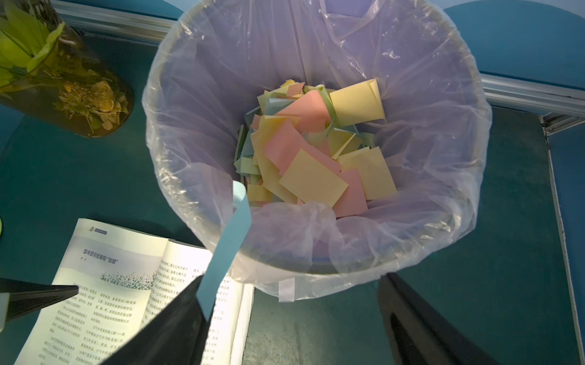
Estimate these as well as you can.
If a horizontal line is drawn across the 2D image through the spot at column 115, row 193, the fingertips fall below it.
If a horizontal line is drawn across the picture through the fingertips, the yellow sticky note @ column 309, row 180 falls above it.
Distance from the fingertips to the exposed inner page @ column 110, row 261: 43 centimetres.
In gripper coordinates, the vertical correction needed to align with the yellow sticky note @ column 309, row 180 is 3 centimetres down.
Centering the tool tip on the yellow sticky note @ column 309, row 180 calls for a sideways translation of 2 centimetres to the right.
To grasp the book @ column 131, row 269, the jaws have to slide left.
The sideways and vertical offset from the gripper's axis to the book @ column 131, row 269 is 28 centimetres to the left and 21 centimetres down.
